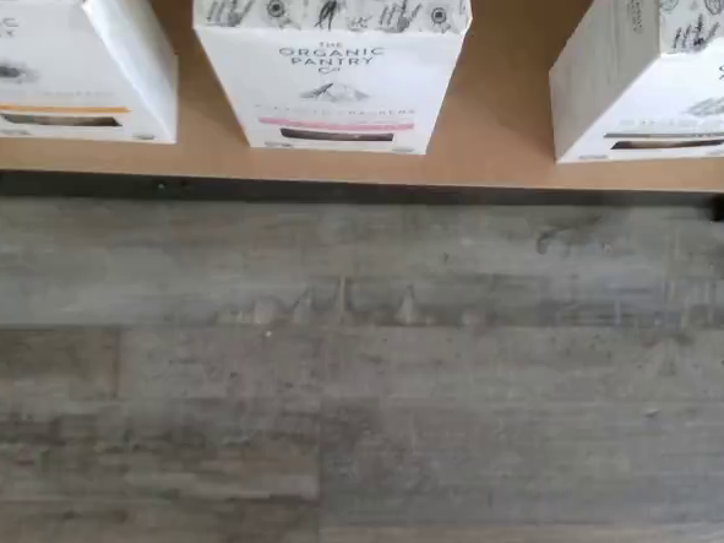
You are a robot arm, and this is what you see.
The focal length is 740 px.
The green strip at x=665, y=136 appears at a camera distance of 449 millimetres.
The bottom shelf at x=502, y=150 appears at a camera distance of 509 millimetres.
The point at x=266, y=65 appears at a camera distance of 361 millimetres.
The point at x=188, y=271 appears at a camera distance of 562 millimetres.
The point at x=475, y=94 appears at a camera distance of 513 millimetres.
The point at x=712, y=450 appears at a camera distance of 547 millimetres.
